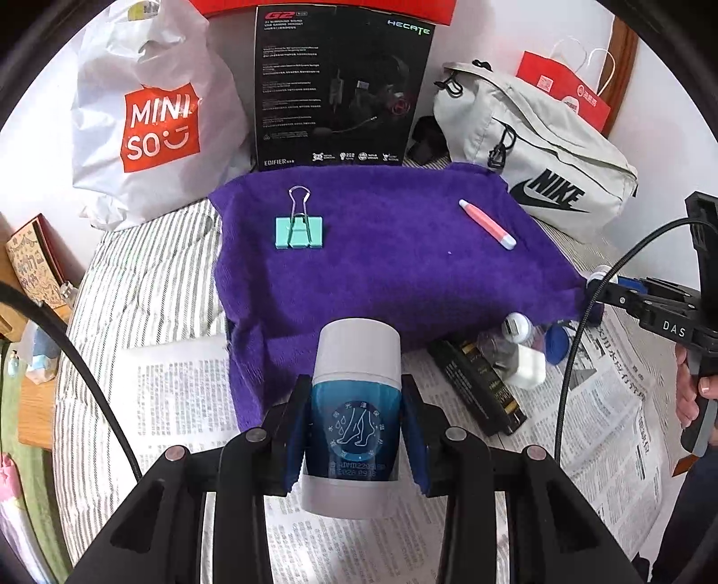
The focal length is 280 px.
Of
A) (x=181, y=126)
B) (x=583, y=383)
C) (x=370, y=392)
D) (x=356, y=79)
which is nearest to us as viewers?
(x=370, y=392)

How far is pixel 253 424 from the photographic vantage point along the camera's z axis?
132mm

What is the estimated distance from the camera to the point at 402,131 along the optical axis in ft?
1.051

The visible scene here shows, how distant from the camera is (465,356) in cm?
18.2

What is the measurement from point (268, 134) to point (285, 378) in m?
0.293

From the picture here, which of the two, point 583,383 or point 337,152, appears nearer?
point 583,383

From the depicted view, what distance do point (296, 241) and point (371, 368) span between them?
170 millimetres

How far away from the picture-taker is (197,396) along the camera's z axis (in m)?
0.157

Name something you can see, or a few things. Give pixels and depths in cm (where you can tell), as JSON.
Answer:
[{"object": "purple towel", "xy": [391, 252], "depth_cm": 24.9}, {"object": "Miniso bag", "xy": [148, 117]}, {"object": "pale cap", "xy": [357, 350], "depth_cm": 10.2}, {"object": "teal binder clip", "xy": [299, 227], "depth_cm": 23.2}]

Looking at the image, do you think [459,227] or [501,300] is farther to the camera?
[459,227]

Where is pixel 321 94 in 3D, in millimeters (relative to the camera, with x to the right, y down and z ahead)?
(-40, -259, 250)

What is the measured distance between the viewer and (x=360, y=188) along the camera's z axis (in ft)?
0.943

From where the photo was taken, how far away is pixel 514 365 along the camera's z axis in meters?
0.174

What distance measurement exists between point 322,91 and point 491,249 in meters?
0.271

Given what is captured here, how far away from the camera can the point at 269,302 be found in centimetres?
20.0

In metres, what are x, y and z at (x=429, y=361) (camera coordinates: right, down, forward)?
(0.054, 0.036, 0.194)

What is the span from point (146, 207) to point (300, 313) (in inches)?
9.21

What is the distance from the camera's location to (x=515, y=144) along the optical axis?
0.269 m
